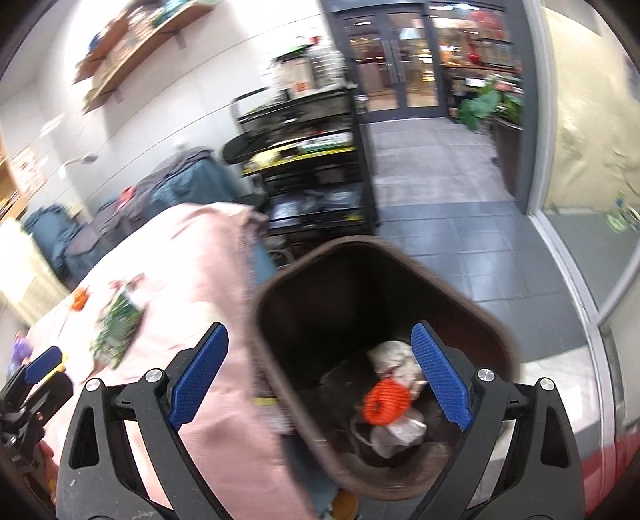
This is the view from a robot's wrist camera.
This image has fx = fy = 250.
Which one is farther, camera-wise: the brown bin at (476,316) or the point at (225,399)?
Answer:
brown bin at (476,316)
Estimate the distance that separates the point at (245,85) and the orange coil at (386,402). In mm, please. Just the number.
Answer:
1345
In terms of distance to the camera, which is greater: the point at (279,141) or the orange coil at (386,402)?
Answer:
point at (279,141)
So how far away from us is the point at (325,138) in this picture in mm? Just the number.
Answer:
604
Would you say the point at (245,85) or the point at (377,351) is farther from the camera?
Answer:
point at (245,85)
